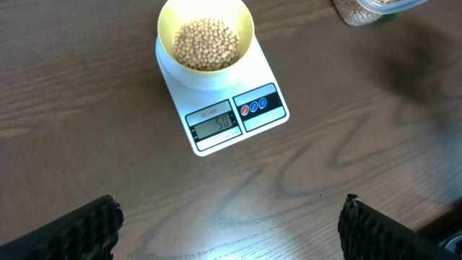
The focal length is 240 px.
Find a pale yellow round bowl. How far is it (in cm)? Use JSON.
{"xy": [175, 14], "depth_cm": 30.5}
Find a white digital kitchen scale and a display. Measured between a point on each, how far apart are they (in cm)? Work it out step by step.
White digital kitchen scale: at (229, 104), depth ≈ 33.6 cm
Display: at (219, 123), depth ≈ 33.1 cm
Gap across the image ≈ 3.2 cm
Depth gap = 33.6 − 33.1 = 0.5 cm
Total distance = √(gap across the image² + depth gap²) = √(3.2² + 0.5²) = 3.2 cm
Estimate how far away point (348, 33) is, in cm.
40.5
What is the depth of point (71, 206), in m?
0.308
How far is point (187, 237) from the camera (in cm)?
31.7
